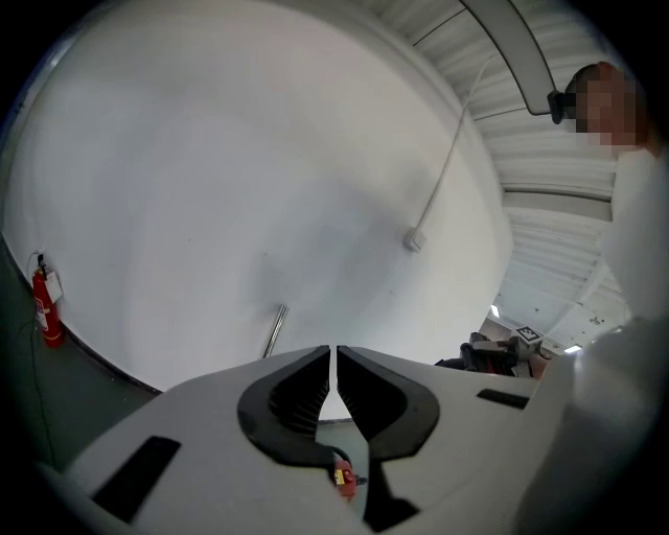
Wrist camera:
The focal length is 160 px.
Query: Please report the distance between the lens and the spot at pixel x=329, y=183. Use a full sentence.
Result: In this image, the depth of the spot at pixel x=329, y=183 is roughly 51 cm.
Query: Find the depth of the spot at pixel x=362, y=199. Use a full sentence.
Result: The spot at pixel x=362, y=199 appears at a camera distance of 57 cm.
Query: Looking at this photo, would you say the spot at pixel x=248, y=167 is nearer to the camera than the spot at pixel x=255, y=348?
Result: yes
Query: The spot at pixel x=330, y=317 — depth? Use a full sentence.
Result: The estimated depth of the spot at pixel x=330, y=317 from the camera is 65 cm.
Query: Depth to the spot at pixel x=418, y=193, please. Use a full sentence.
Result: The estimated depth of the spot at pixel x=418, y=193 from the camera is 66 cm.
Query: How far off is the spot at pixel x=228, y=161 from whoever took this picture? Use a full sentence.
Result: The camera is separated from the spot at pixel x=228, y=161 by 38 cm.
